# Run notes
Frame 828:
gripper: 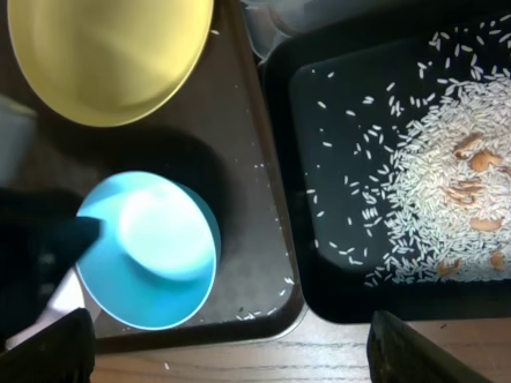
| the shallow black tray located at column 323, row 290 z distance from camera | 28.0 cm |
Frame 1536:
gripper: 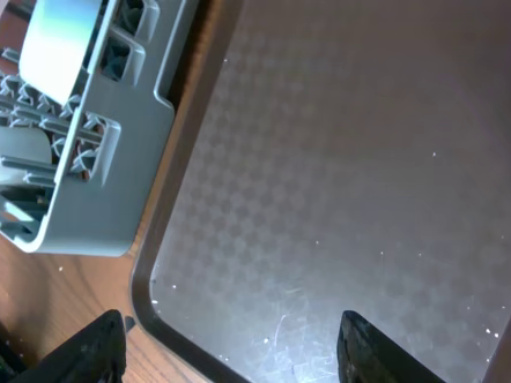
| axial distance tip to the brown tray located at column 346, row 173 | 19.5 cm |
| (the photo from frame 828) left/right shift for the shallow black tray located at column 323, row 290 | Right by 7.1 cm |
